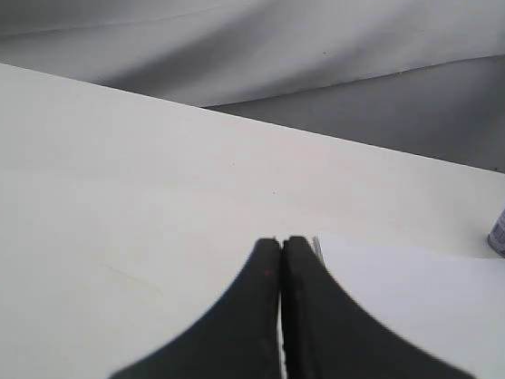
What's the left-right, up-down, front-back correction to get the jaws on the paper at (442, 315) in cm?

15 centimetres to the right, 20 centimetres down, 24 centimetres forward

